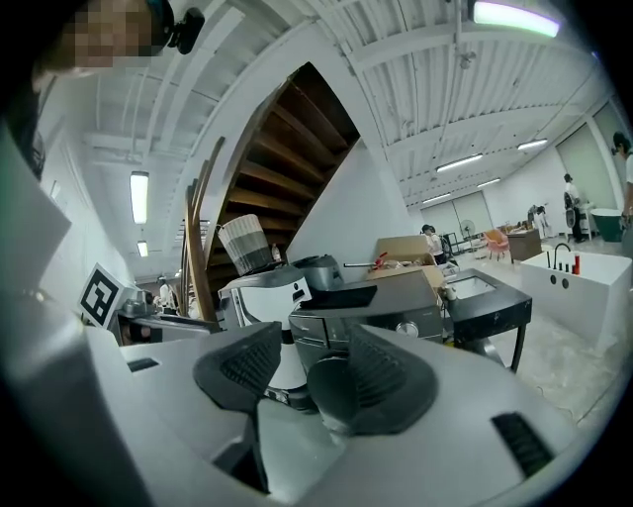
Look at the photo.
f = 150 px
- point (235, 144) z-depth (feet): 3.8
- camera-to-point (364, 223) distance (feet): 6.1
- camera proximity point (347, 141) vs point (453, 201): point (347, 141)
- deeper object, point (270, 203) vs point (215, 155): point (270, 203)
